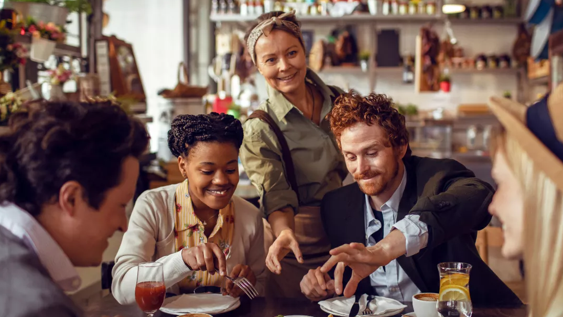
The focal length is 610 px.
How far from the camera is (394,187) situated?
2.31 meters

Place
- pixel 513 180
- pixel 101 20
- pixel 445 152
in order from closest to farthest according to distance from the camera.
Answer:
pixel 513 180, pixel 101 20, pixel 445 152

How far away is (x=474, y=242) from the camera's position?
2.32m

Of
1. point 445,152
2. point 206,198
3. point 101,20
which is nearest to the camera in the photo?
point 206,198

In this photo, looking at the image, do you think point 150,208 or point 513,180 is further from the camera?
point 150,208

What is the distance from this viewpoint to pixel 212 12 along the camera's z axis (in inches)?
277

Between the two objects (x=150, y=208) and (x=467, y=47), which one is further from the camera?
(x=467, y=47)

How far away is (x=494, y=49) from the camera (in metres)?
7.91

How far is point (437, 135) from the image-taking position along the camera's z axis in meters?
7.17

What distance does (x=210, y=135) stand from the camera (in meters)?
2.12

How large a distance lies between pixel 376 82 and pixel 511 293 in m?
6.20

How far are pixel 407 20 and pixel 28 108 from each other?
6314 millimetres

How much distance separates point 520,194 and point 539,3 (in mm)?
4959

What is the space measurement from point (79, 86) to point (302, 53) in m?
2.36

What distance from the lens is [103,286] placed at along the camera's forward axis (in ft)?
7.76

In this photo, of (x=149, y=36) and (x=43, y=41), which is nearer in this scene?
(x=43, y=41)

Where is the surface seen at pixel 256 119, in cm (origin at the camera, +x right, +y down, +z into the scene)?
(-10, -16, 259)

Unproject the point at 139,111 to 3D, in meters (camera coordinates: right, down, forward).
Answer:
(-1.21, -0.40, 5.27)

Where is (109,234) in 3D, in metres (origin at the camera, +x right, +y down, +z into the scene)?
(-0.35, 0.15, 1.26)

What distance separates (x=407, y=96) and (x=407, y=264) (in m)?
6.17

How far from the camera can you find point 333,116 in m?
2.24

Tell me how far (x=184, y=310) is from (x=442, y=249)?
0.93m

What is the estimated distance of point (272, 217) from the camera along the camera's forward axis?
2.43m
